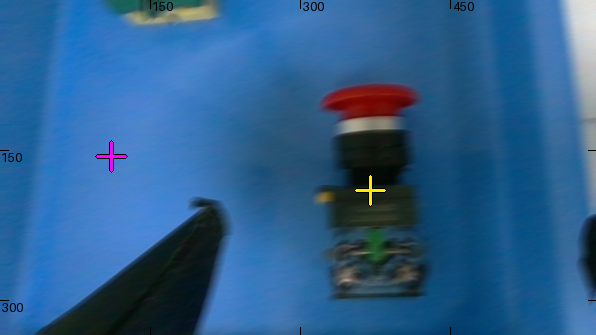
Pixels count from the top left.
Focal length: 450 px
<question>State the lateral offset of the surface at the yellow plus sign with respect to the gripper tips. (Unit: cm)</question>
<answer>0.3 centimeters to the left.</answer>
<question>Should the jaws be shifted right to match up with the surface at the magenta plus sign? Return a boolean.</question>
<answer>False</answer>
